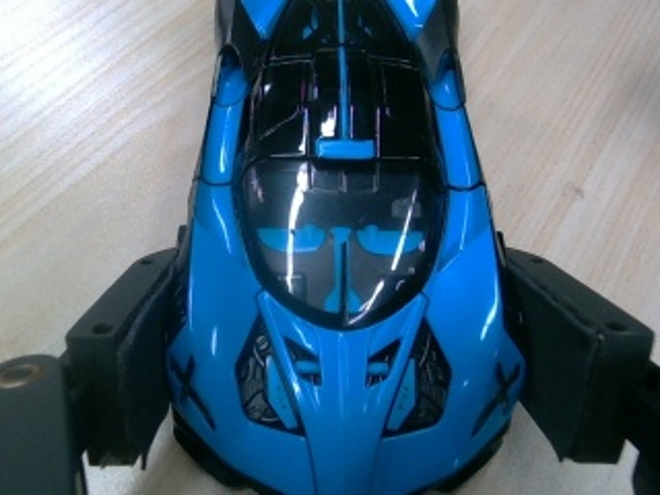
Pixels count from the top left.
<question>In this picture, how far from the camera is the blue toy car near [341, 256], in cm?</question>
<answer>Around 7.8 cm.</answer>
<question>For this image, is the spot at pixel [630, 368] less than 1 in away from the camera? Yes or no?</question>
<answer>no</answer>
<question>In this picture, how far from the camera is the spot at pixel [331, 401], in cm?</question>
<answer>Around 7.1 cm.</answer>
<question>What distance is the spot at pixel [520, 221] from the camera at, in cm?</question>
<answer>Close to 12.6 cm.</answer>
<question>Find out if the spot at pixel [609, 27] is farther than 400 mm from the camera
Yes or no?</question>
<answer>no</answer>
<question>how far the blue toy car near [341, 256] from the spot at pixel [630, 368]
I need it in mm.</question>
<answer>About 44 mm, straight-line.</answer>
